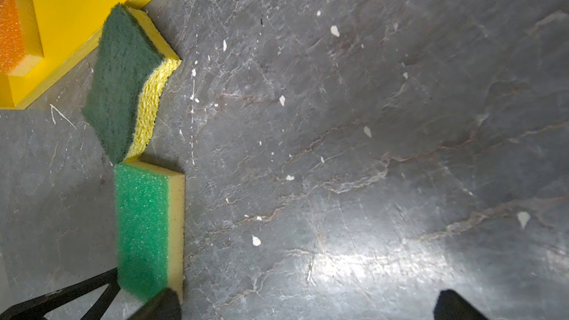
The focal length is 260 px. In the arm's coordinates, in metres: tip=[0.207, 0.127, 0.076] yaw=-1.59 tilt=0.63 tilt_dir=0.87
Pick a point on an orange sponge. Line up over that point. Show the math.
Orange sponge: pixel (8, 0)
Going straight down, the gripper lands at: (362, 232)
Gap right in the image: about -0.386 m
Gap up in the image: about 0.187 m
Image right, in the arm's axes = (cos(yaw), sin(yaw)) = (cos(-1.59), sin(-1.59)) = (-0.019, -1.000)
Image up, in the arm's axes = (-sin(yaw), cos(yaw)) = (1.000, -0.019)
Move = gap right * image right + gap up * image up = -0.386 * (-0.019, -1.000) + 0.187 * (1.000, -0.019) = (0.194, 0.382) m
Goal = tip + move = (0.207, 0.127) + (0.194, 0.382) = (0.401, 0.509) m
Length of the move = sqrt(0.194^2 + 0.382^2) = 0.428 m
Already lined up (within 0.02 m)? 0.428 >= 0.02, so no
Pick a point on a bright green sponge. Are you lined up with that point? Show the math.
Bright green sponge: pixel (149, 188)
Going straight down, the gripper lands at: (362, 232)
Gap right in the image: about -0.172 m
Gap up in the image: about 0.011 m
Image right, in the arm's axes = (cos(yaw), sin(yaw)) = (cos(-1.59), sin(-1.59)) = (-0.019, -1.000)
Image up, in the arm's axes = (-sin(yaw), cos(yaw)) = (1.000, -0.019)
Move = gap right * image right + gap up * image up = -0.172 * (-0.019, -1.000) + 0.011 * (1.000, -0.019) = (0.014, 0.172) m
Goal = tip + move = (0.207, 0.127) + (0.014, 0.172) = (0.221, 0.299) m
Length of the move = sqrt(0.014^2 + 0.172^2) = 0.173 m
Lined up (within 0.02 m)? 0.173 >= 0.02, so no
